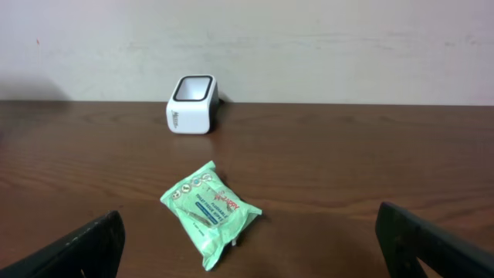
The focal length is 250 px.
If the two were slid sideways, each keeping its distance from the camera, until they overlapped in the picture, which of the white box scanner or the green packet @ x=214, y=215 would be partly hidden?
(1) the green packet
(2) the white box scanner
(2)
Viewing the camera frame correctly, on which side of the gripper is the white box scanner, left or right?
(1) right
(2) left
(2)
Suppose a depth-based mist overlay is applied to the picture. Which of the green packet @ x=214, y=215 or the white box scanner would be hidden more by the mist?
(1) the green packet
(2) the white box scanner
(2)
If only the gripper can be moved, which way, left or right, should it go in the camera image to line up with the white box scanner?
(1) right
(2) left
(2)
